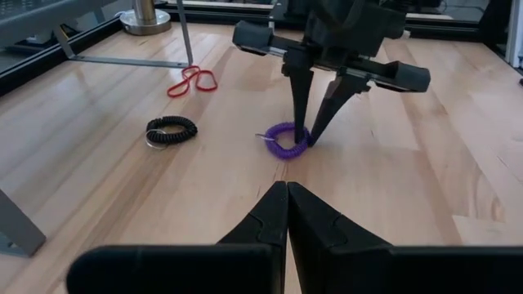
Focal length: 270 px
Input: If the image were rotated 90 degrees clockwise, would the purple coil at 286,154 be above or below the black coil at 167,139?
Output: below
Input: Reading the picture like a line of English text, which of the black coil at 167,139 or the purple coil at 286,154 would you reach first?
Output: the black coil
